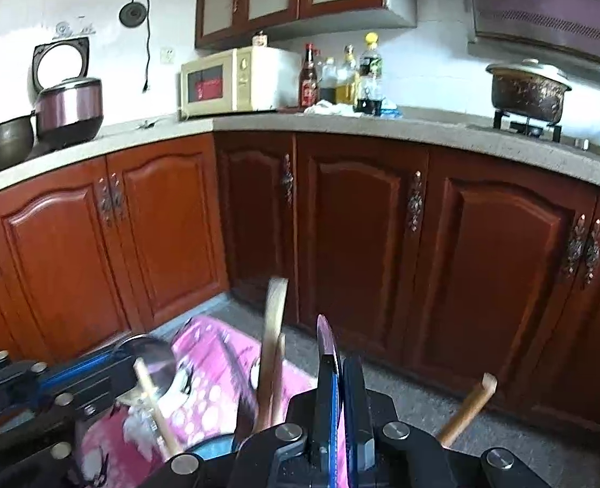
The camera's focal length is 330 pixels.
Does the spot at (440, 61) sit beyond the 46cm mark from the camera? Yes
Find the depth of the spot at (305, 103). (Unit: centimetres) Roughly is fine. The spot at (305, 103) sits about 119cm away.
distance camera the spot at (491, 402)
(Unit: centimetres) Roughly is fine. I'd say 78cm.
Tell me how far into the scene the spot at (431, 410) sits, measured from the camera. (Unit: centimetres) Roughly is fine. 88cm, roughly.
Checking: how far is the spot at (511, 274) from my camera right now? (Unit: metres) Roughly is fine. Roughly 0.66m from the viewpoint.
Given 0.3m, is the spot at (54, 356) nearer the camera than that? No
